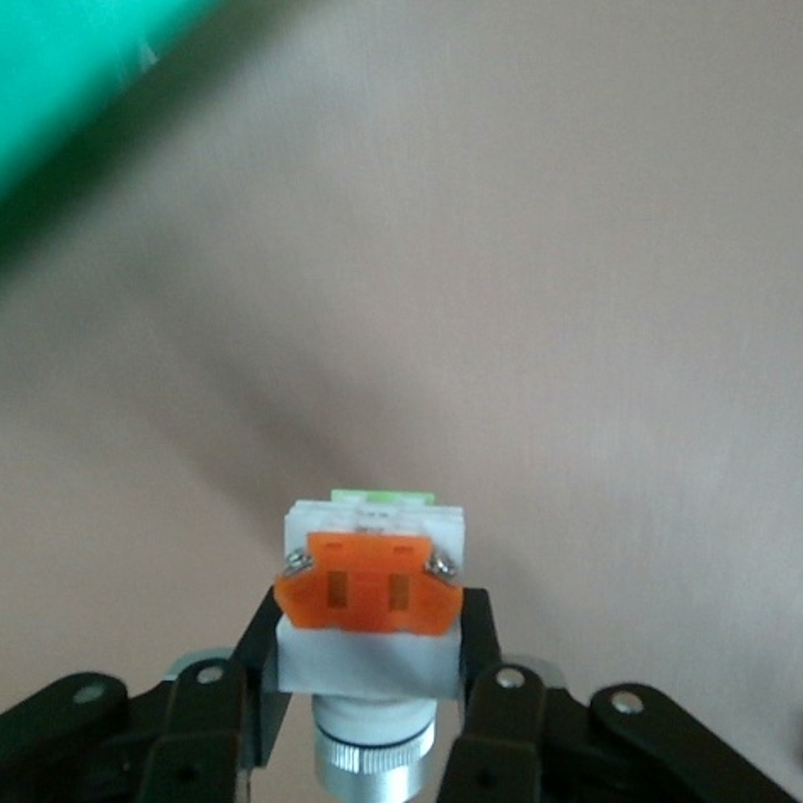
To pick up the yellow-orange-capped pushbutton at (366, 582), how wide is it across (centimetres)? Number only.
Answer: 1.8
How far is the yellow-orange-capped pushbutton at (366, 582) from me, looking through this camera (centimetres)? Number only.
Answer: 12.3
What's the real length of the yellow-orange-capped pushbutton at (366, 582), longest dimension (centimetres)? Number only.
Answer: 3.5
